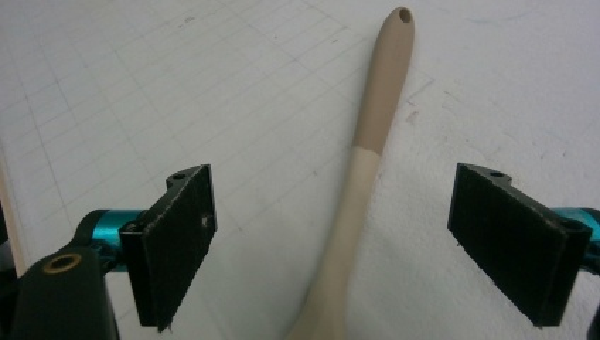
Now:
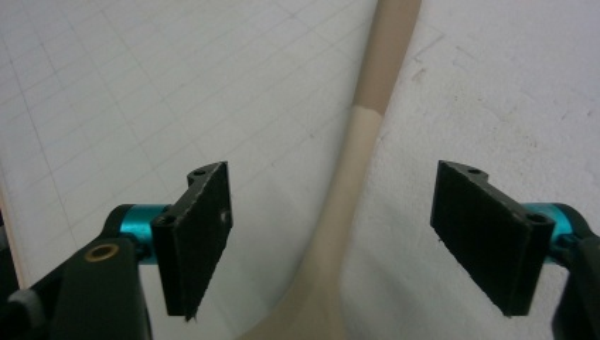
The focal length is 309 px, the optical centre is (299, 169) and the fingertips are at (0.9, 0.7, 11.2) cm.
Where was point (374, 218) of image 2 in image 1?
[374, 252]
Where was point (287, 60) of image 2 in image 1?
[291, 101]
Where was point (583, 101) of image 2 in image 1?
[558, 143]
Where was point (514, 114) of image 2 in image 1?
[498, 153]
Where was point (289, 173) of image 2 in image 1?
[295, 208]
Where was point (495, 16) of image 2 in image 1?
[478, 64]
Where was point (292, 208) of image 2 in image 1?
[298, 241]
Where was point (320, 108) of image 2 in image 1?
[322, 146]
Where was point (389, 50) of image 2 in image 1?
[385, 93]
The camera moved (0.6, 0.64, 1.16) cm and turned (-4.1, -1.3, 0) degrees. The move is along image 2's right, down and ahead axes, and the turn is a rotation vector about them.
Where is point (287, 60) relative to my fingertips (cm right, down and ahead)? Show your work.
In image 1: (291, 101)
Lens distortion: small
With the camera's turn undone = (291, 101) rotated by (4.1, 1.3, 0) degrees = (298, 77)
Parallax in y = 77 - 60 = 17 px
Pixels from centre = 77 - 169 = -92 px
Depth = (focal length × move down - pixels from centre × move ahead) / parallax = (309 × 0.64 - (-92) × 1.16) / 17 = (197.76 - (-106.72)) / 17 = 304.48 / 17 = 17.9 cm
Right of the camera = (x - centre x) × depth / focal length = (287 - 299) × 17.9 / 309 = -0.7 cm
Down from the camera = (y - centre y) × depth / focal length = (60 - 169) × 17.9 / 309 = -6.3 cm
Offset = (right, down, depth) - fingertips = (-0.7, -6.3, 17.9) - (0.9, 0.7, 11.2) = (-1.6, -7.0, 6.7) cm
Would closing now pinch that exact spot? no
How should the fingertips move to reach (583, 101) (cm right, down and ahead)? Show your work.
In image 1: (558, 143)
Lens distortion: small
With the camera's turn undone = (558, 143) rotated by (4.1, 1.3, 0) degrees = (573, 120)
Parallax in y = 120 - 101 = 19 px
Pixels from centre = 120 - 169 = -49 px
Depth = (focal length × move down - pixels from centre × move ahead) / parallax = (309 × 0.64 - (-49) × 1.16) / 19 = (197.76 - (-56.84)) / 19 = 254.6 / 19 = 13.4 cm
Right of the camera = (x - centre x) × depth / focal length = (583 - 299) × 13.4 / 309 = 12.3 cm
Down from the camera = (y - centre y) × depth / focal length = (101 - 169) × 13.4 / 309 = -2.9 cm
Offset = (right, down, depth) - fingertips = (12.3, -2.9, 13.4) - (0.9, 0.7, 11.2) = (11.4, -3.6, 2.2) cm
Would closing now pinch that exact spot? no
